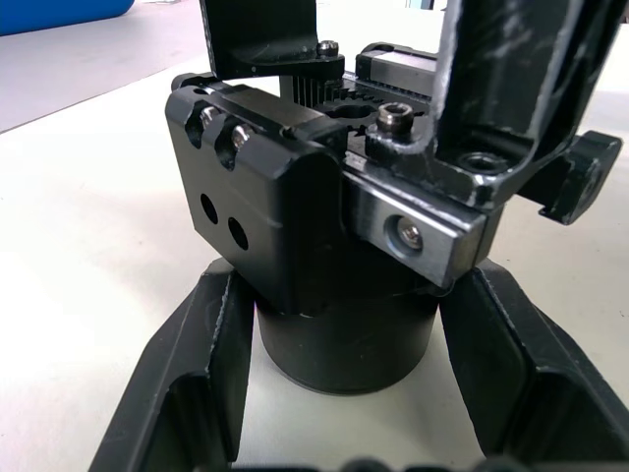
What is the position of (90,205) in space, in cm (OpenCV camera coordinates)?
(-8.5, -1.0, 14.8)

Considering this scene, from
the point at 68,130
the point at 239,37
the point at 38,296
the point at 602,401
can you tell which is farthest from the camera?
the point at 68,130

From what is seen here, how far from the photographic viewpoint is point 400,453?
7.9cm

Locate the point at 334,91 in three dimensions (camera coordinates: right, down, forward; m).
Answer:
(0.004, -0.028, 0.078)

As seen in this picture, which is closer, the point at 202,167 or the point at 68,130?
the point at 202,167

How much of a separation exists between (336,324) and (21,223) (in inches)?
5.14

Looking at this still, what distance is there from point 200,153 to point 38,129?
199 millimetres

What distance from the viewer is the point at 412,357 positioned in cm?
8.8

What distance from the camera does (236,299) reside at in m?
0.070

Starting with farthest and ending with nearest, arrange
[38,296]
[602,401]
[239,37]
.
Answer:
[38,296] → [239,37] → [602,401]

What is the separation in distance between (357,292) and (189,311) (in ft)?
0.095

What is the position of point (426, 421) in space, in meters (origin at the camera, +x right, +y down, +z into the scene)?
(0.025, 0.042, 0.084)

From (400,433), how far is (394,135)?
6.4cm

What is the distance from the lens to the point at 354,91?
0.253 feet

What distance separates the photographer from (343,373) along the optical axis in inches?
3.19

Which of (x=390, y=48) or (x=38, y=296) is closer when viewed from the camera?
(x=390, y=48)

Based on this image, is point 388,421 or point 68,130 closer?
point 388,421

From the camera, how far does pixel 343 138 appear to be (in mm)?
56

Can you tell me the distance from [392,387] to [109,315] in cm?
7.7

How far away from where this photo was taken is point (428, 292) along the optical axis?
0.072m

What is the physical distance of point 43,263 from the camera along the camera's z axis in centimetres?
12.2

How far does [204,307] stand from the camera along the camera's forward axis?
6.6 centimetres
